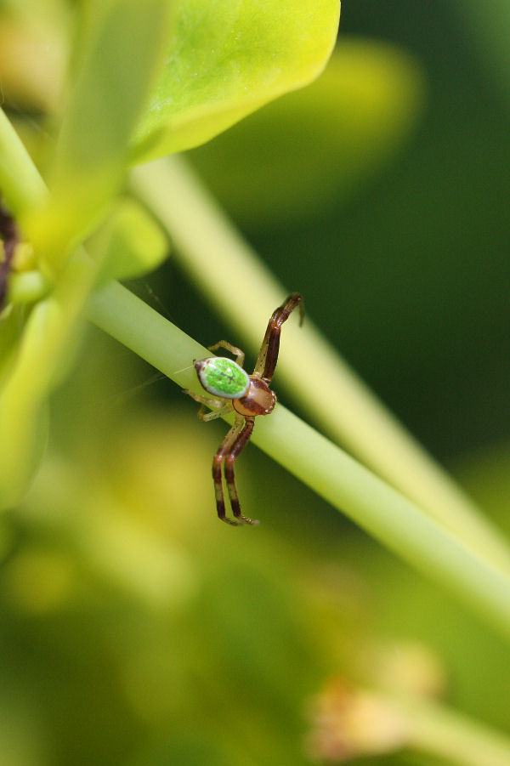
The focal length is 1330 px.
**Question:** Please estimate the real-world length of the spider at x=239, y=400, taking its longest visible dimension. In cm, please. Answer in a sentence.
**Answer:** That's around 1.2 cm.

**Question:** Range to the spider at x=239, y=400 in cm? Tell me briefly.
**Answer:** About 6.6 cm.

**Question:** i need the depth for the out-of-focus leaf at x=317, y=137
In cm, please. Tell me briefly.
**Answer:** About 8.3 cm from the camera.

**Question:** Roughly how far is the out-of-focus leaf at x=317, y=137 from the spider at x=239, y=400 in the actual scene in cm? Tell me briefly.
**Answer:** approx 2.4 cm

